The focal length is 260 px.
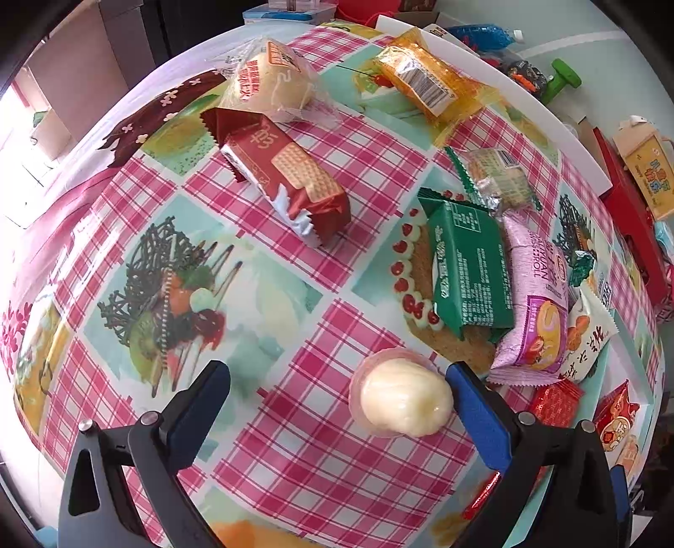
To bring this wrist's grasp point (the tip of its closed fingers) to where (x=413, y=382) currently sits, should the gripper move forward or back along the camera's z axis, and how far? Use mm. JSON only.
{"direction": "back", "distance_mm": 38}

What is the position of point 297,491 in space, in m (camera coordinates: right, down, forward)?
(-0.020, 0.105, 0.105)

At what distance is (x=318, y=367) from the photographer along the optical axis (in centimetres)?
12.3

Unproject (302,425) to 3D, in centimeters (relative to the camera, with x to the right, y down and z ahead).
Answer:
(-1.7, 6.7, 11.5)

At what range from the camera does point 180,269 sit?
12.6 centimetres

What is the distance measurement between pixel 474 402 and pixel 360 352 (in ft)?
0.203

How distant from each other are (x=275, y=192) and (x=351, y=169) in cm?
7.4

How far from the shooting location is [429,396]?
0.290ft

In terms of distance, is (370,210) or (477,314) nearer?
(477,314)

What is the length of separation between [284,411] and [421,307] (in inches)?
3.55

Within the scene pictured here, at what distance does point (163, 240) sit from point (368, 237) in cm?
12.3

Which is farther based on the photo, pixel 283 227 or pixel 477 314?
pixel 283 227

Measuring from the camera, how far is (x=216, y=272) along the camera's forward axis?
12.8 centimetres

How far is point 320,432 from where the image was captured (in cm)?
11.5

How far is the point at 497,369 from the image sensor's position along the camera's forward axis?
0.375 ft

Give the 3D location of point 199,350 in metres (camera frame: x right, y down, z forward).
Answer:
(-0.070, 0.031, 0.118)

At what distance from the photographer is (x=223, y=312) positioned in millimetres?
124

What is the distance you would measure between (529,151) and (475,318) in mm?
214

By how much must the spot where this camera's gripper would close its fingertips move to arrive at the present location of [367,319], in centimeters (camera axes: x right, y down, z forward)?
(1.6, -2.0, 0.0)

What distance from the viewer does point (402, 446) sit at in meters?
0.117

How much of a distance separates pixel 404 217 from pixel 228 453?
0.165 m

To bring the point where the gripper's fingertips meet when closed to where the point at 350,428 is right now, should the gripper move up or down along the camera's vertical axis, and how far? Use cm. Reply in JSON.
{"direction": "down", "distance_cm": 3.4}

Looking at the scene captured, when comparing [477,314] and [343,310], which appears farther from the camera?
[343,310]

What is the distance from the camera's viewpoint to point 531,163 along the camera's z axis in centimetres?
17.7

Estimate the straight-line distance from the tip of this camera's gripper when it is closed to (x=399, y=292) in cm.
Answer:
4.8
